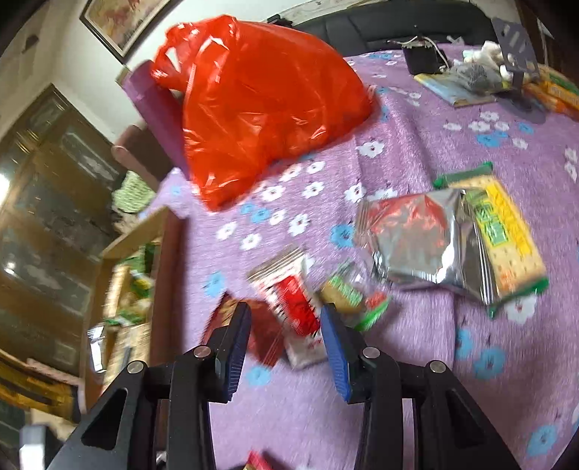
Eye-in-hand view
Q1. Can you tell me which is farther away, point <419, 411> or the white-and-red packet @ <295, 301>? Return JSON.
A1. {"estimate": "white-and-red packet @ <295, 301>"}

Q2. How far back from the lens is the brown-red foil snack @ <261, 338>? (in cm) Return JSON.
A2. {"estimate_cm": 13.4}

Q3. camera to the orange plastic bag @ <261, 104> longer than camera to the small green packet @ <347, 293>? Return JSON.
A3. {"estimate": true}

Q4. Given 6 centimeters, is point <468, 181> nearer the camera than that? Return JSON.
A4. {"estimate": false}

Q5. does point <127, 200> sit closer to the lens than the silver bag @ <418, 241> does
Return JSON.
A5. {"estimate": false}

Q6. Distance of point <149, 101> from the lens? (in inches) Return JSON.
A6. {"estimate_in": 10.0}

